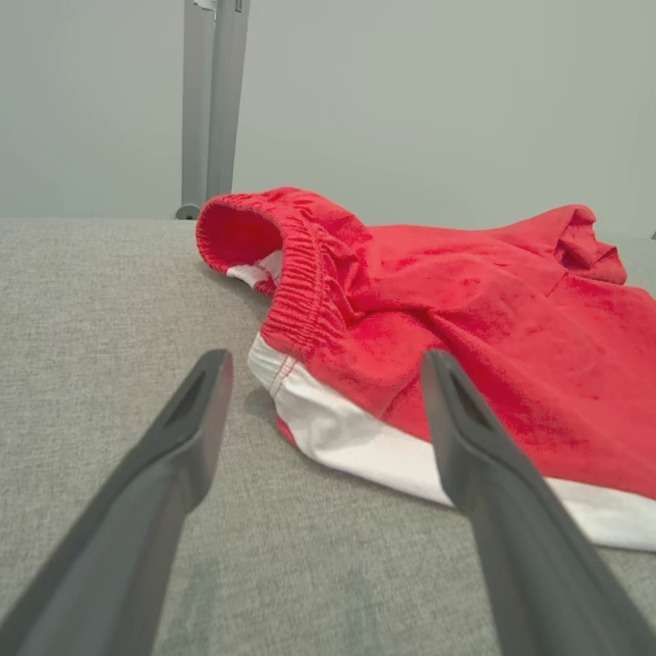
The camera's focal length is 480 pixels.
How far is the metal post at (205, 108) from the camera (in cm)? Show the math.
True span ≈ 7.1 cm
Edge pixels: (182, 108), (239, 110)
Apparent span = √((239 − 182)² + (110 − 108)²) = 57 px
Distance from the camera = focal length × true span ÷ apparent span = 480 × 7.1 ÷ 57 = 59.8 cm
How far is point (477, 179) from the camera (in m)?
0.784
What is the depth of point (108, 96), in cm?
54.1
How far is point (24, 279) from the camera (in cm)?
24.1
